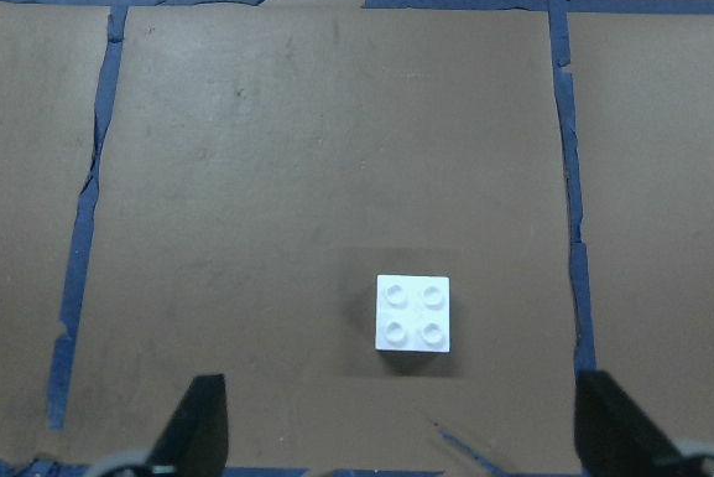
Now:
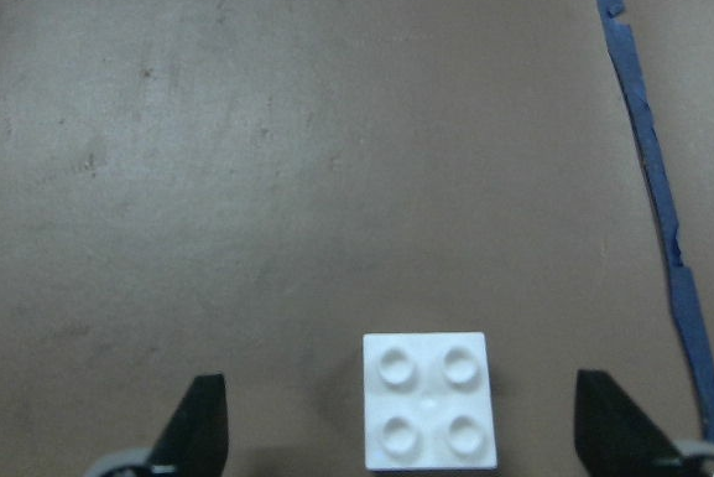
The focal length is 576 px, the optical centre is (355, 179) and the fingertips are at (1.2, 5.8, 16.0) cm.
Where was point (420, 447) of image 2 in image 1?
[407, 339]
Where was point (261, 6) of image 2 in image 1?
[316, 46]
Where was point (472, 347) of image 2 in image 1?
[441, 286]
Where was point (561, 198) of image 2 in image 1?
[508, 194]
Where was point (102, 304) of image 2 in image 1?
[215, 247]
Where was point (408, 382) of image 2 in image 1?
[402, 303]
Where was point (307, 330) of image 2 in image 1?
[343, 269]
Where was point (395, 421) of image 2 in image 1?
[393, 324]
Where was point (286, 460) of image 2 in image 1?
[328, 345]
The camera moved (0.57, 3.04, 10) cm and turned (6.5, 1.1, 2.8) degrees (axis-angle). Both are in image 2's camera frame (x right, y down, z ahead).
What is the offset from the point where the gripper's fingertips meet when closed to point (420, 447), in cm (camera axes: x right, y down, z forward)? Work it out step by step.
In image 1: (407, 339)
Lens distortion: small
Without the rotation = (407, 339) rotated by (-6.5, -1.1, -2.8) degrees = (407, 409)
Shift in y = 409 - 447 = -38 px
Pixels from centre = 409 - 179 = 230 px
Depth = (focal length × move down - pixels from centre × move ahead) / shift = (576 × 3.04 - 230 × 10) / (-38) = (1751.04 - 2300) / (-38) = -548.96 / (-38) = 14.4 cm
Right of the camera = (x - centre x) × depth / focal length = (420 - 355) × 14.4 / 576 = 1.6 cm
Down from the camera = (y - centre y) × depth / focal length = (447 - 179) × 14.4 / 576 = 6.7 cm
From the fingertips = (right, down, depth) - fingertips = (1.6, 6.7, 14.4) - (1.2, 5.8, 16.0) = (0.4, 0.9, -1.6) cm
Between the fingers? yes
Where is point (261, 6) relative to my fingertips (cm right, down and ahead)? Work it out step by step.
In image 1: (316, 46)
Lens distortion: small
Without the rotation = (316, 46) rotated by (-6.5, -1.1, -2.8) degrees = (301, 115)
Shift in y = 115 - 6 = 109 px
Pixels from centre = 115 - 179 = -64 px
Depth = (focal length × move down - pixels from centre × move ahead) / shift = (576 × 3.04 - (-64) × 10) / 109 = (1751.04 - (-640)) / 109 = 2391.04 / 109 = 21.9 cm
Right of the camera = (x - centre x) × depth / focal length = (261 - 355) × 21.9 / 576 = -3.6 cm
Down from the camera = (y - centre y) × depth / focal length = (6 - 179) × 21.9 / 576 = -6.6 cm
From the fingertips = (right, down, depth) - fingertips = (-3.6, -6.6, 21.9) - (1.2, 5.8, 16.0) = (-4.8, -12.4, 5.9) cm
Between the fingers? no
